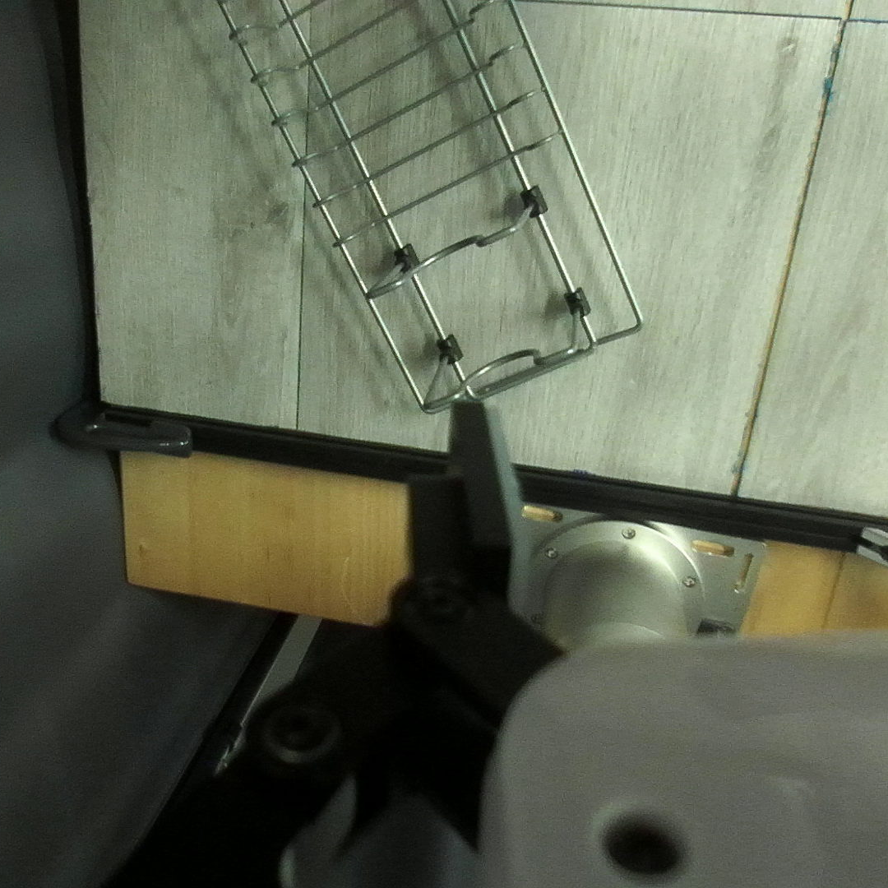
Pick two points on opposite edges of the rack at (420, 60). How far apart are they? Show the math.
Actual size ~ 16.7 cm
Edge pixels: (319, 213), (560, 111)
Apparent size = sqrt((560 - 319)**2 + (213 - 111)**2) = 262 px
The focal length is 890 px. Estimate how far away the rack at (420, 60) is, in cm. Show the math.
Depth = focal length * actual size / apparent size = 890 * 16.7 / 262 = 56.7 cm
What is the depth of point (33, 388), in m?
0.61
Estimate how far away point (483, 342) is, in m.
0.60
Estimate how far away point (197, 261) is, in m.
0.62
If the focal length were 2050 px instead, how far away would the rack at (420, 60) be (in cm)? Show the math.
Depth = focal length * actual size / apparent size = 2050 * 16.7 / 262 = 130.7 cm
